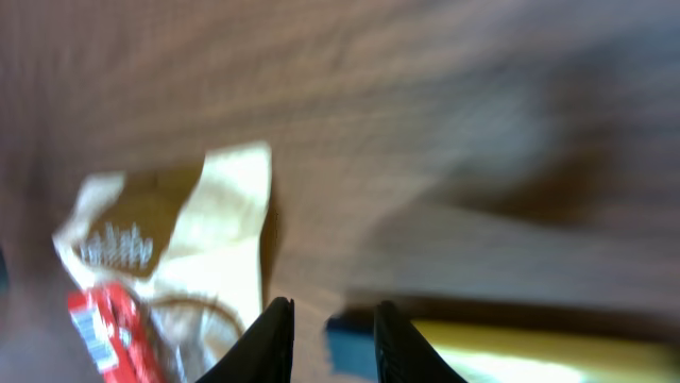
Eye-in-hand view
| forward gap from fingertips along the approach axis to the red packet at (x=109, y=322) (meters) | 0.058 |
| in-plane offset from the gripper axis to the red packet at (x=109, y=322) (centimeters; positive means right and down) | [-11.6, 6.3] |
